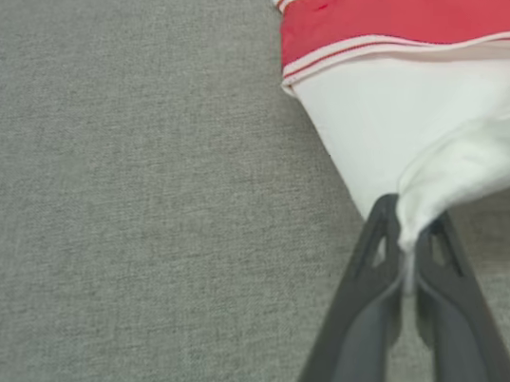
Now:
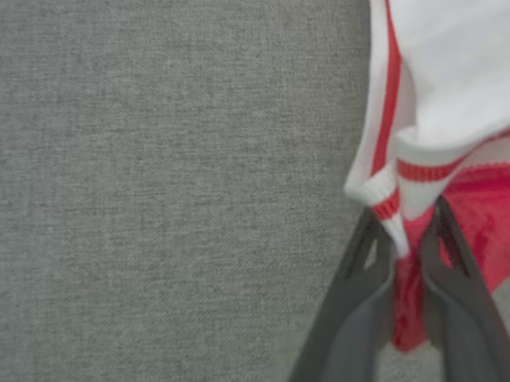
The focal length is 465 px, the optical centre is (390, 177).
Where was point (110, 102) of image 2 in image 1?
[187, 233]
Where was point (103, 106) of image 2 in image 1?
[180, 237]
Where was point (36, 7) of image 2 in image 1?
[123, 163]
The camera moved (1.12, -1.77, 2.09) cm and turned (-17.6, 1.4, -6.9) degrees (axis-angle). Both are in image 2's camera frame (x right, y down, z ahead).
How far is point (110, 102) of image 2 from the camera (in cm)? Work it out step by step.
Same point in image 1: (187, 233)
Lens distortion: small
With the camera's turn undone = (187, 233) rotated by (17.6, -1.4, 6.9) degrees = (173, 62)
Parallax in x = 173 - 110 = 63 px
Pixels from centre = 173 - 390 = -217 px
Depth = (focal length * move right - pixels from centre * move ahead) / parallax = (465 * 1.12 - (-217) * 2.09) / 63 = (520.8 - (-453.53)) / 63 = 974.33 / 63 = 15.5 cm
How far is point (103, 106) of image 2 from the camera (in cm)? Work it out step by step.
Same point in image 1: (180, 237)
Lens distortion: small
With the camera's turn undone = (180, 237) rotated by (17.6, -1.4, 6.9) degrees = (165, 66)
Parallax in x = 165 - 103 = 62 px
Pixels from centre = 165 - 390 = -225 px
Depth = (focal length * move right - pixels from centre * move ahead) / parallax = (465 * 1.12 - (-225) * 2.09) / 62 = (520.8 - (-470.25)) / 62 = 991.05 / 62 = 16.0 cm
